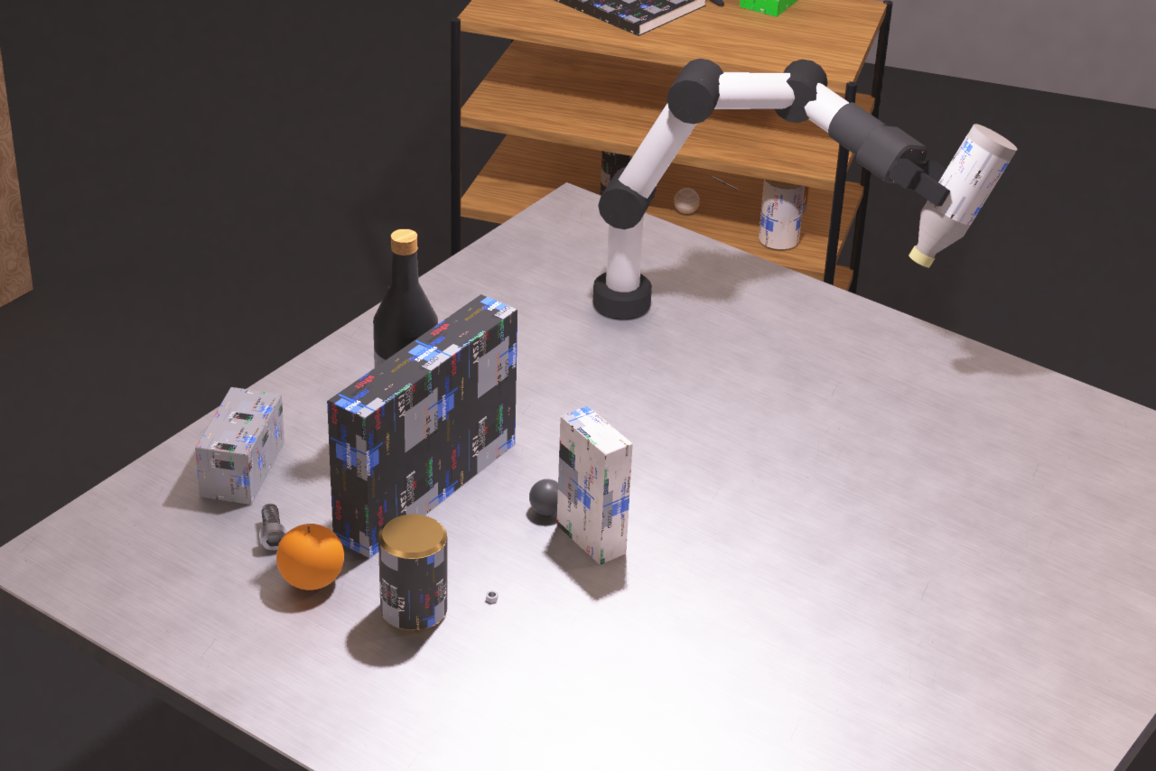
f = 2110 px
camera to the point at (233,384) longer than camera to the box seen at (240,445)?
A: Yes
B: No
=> A
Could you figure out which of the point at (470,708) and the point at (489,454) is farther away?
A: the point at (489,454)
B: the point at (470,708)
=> A
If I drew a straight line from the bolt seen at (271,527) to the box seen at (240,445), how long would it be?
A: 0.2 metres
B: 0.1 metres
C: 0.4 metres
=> B
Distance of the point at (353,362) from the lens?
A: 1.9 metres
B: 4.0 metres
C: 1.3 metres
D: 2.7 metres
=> D
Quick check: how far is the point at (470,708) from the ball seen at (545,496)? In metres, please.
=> 0.3 metres
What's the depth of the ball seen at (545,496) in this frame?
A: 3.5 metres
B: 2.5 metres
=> B
